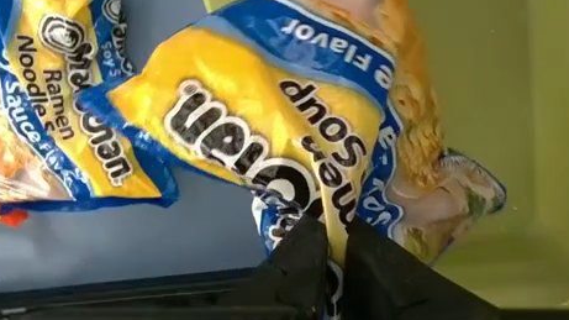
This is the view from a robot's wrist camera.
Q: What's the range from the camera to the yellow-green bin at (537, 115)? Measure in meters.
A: I'd say 0.194m.
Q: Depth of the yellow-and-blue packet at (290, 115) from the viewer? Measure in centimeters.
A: That's 9.5cm.
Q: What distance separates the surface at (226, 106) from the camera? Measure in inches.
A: Around 3.9in.
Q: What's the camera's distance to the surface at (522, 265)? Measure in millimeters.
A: 217mm, roughly.
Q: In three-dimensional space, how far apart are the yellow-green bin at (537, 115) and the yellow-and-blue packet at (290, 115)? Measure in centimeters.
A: It comes to 15.8cm.
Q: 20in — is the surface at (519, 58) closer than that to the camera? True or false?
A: true
